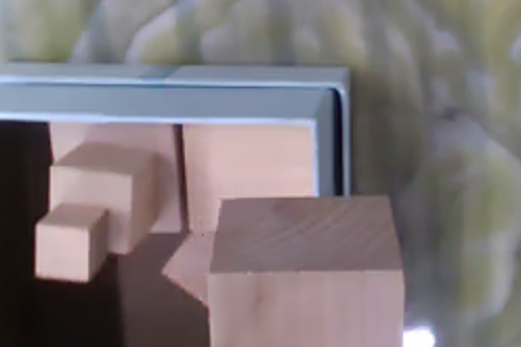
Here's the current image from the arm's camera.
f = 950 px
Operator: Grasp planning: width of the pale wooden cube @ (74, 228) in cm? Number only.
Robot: 2.3
